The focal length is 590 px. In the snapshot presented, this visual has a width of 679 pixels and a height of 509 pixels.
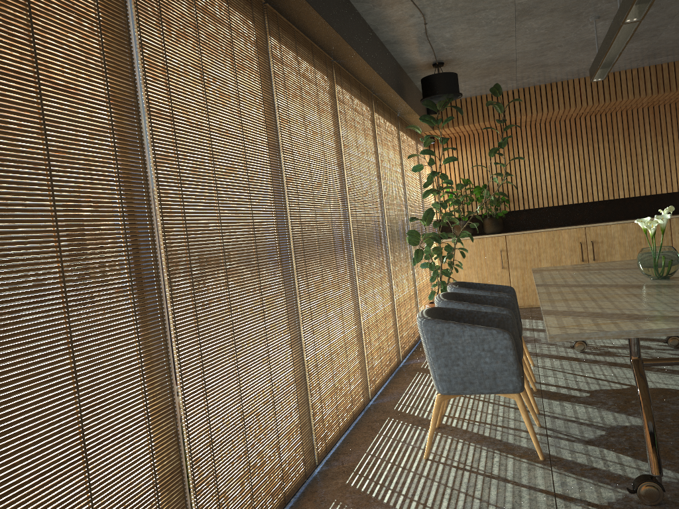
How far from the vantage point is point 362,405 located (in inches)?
197

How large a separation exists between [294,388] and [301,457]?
428 millimetres

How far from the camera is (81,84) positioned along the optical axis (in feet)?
6.84

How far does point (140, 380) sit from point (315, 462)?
2010 millimetres

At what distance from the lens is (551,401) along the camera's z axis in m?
4.78

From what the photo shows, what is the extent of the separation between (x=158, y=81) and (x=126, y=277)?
90 centimetres

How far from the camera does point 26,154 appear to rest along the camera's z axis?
5.94ft

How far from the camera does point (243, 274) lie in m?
3.12

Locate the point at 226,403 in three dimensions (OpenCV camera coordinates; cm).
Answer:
(-54, 72, 282)

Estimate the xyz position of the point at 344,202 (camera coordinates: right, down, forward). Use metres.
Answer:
(0.04, -0.45, 5.10)

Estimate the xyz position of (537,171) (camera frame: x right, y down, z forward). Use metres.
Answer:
(3.42, -1.44, 10.16)

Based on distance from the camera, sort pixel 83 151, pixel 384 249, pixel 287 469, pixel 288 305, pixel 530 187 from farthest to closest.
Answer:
1. pixel 530 187
2. pixel 384 249
3. pixel 288 305
4. pixel 287 469
5. pixel 83 151

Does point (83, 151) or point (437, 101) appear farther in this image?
point (437, 101)

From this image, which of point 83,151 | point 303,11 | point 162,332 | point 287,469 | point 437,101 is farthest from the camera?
point 437,101

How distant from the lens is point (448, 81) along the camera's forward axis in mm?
7011

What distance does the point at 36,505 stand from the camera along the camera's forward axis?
172cm

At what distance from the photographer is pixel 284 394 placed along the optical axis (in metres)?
3.47

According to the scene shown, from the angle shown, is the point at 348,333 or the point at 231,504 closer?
the point at 231,504

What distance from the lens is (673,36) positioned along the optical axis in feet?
23.6

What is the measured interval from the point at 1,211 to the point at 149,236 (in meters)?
0.70

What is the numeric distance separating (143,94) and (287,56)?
6.14 feet

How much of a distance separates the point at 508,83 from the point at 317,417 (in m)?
6.53

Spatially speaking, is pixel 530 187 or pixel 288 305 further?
pixel 530 187
